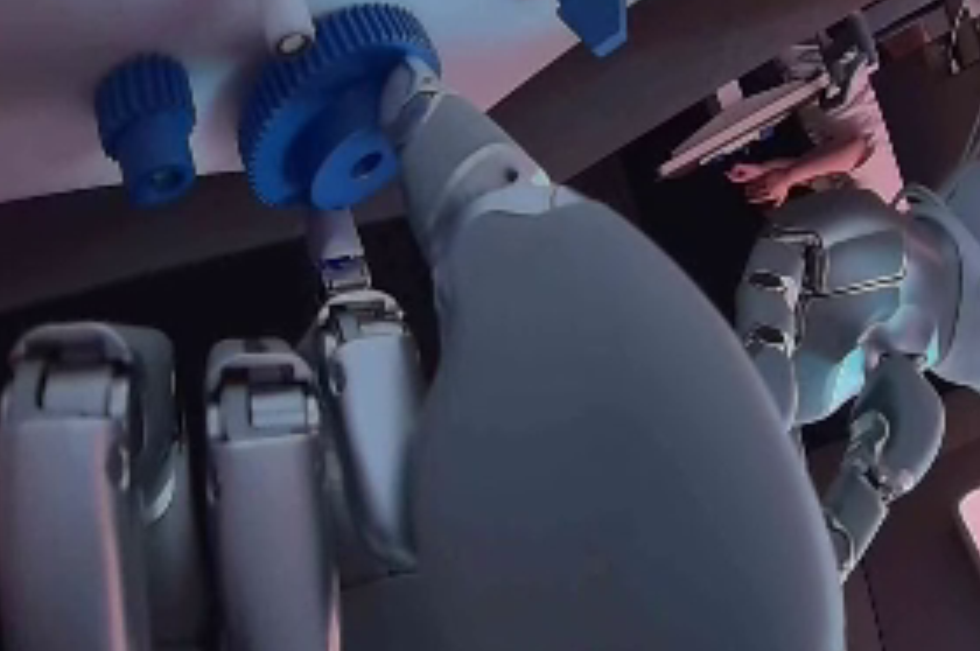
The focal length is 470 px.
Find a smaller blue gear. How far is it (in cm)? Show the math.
Location: (145, 117)
Opposite edges: (132, 61), (167, 200)
Apparent span = sqrt((167 - 132)**2 + (200 - 61)**2) = 143 px
Real span ~ 2.5 cm
Distance = focal length * real span / apparent span = 470 * 2.5 / 143 = 8.2 cm
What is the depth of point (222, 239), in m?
0.216
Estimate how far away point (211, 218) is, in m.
0.190
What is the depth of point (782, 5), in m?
0.252
